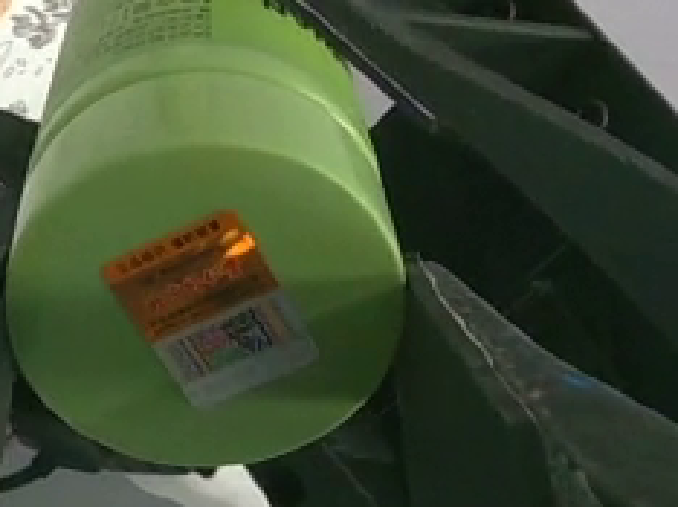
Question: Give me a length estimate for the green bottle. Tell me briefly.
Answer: It's about 66 mm long.

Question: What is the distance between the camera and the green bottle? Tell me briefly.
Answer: It's 135 mm away.

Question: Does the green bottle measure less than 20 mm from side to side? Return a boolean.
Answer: false

